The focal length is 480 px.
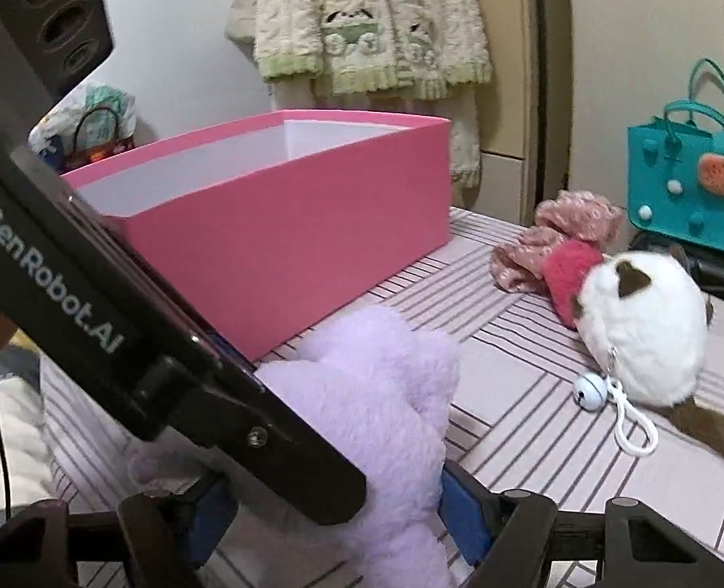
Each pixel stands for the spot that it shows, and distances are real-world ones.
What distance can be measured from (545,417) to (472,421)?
0.127ft

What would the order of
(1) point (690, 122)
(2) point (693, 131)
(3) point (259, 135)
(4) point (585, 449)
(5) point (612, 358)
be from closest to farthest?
(4) point (585, 449) → (5) point (612, 358) → (3) point (259, 135) → (2) point (693, 131) → (1) point (690, 122)

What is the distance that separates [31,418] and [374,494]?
2.321 feet

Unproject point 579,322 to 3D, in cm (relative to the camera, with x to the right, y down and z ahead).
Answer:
(12.4, 1.3, 26.1)

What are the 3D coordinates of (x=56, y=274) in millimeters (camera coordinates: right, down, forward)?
(-50, -5, 69)

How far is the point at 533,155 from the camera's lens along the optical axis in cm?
124.5

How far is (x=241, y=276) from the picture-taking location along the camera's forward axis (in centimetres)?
25.9

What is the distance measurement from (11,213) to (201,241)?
6.64 inches

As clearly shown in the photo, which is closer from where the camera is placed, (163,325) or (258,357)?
(163,325)

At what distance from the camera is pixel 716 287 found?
2.281 feet

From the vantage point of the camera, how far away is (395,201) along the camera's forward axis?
0.351m

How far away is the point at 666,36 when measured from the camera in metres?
0.758

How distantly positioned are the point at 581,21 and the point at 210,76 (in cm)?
109.1

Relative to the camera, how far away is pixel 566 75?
108.3 centimetres

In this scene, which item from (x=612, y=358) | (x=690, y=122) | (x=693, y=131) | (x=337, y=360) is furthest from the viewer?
(x=690, y=122)

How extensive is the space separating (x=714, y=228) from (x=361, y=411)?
0.875 meters

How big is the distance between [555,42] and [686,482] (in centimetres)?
121.4

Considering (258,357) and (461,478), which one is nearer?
(461,478)

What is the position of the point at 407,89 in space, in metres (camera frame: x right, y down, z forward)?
(0.109, -0.481, 1.076)

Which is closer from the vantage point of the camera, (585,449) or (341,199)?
(585,449)

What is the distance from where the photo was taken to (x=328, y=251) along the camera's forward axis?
30.8 cm

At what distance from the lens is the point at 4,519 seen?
41.6 centimetres

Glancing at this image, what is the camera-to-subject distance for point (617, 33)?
2.722ft
